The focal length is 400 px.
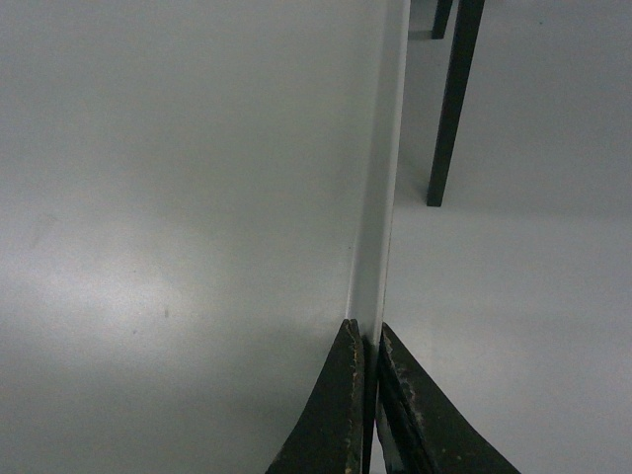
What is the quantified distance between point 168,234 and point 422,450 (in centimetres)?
9.3

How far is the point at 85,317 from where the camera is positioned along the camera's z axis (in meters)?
0.115

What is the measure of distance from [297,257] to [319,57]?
0.241 ft

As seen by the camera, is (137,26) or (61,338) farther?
(137,26)

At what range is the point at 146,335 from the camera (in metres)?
0.112

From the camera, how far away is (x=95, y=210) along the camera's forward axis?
12.5 cm

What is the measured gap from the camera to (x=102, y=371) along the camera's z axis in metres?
0.111

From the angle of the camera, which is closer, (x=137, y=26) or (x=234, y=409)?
(x=234, y=409)

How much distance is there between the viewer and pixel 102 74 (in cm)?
14.4

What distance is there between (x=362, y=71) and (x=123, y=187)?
3.48 inches

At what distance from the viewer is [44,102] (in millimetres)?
142

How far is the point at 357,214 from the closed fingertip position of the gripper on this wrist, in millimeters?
37

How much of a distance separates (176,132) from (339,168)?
57mm

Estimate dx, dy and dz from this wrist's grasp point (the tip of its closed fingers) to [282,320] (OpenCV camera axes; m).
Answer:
(-0.020, -0.003, 0.008)

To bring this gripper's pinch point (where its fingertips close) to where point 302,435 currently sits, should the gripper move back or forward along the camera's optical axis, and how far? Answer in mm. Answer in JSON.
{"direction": "back", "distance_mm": 38}

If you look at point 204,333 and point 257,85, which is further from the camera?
point 257,85

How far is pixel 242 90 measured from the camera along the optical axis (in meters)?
0.136

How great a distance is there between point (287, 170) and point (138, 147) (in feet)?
0.171

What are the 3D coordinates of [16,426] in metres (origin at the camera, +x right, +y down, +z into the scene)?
(-0.084, 0.049, 0.108)

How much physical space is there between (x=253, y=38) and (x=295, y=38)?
0.051 ft

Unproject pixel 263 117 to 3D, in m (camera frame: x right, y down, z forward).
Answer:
(-0.020, -0.044, 0.132)

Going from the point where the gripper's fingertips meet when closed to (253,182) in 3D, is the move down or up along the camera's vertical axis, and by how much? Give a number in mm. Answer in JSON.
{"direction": "up", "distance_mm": 43}

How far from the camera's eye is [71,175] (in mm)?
131

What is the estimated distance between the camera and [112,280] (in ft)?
0.386

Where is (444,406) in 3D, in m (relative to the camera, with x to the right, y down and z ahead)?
(0.022, 0.029, 0.071)
